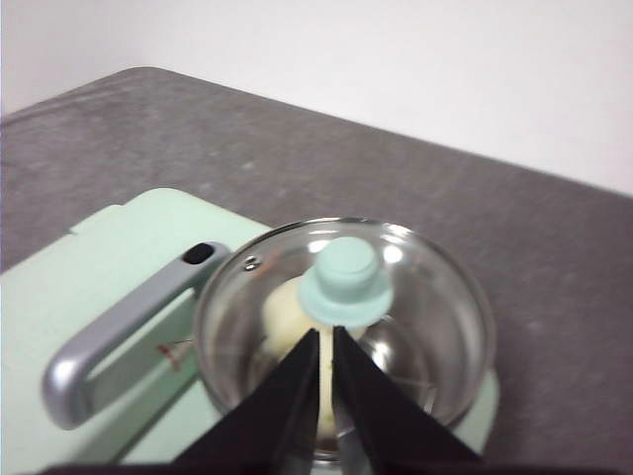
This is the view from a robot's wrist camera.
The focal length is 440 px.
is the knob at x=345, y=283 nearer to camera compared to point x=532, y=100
Yes.
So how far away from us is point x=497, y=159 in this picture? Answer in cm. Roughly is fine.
Somewhere near 64 centimetres.
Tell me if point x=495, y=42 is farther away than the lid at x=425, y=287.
Yes.
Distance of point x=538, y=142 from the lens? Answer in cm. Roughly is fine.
The depth is 60 centimetres.
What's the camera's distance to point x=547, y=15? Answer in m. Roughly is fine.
Depth: 0.52 metres.
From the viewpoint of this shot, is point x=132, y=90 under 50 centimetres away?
No.
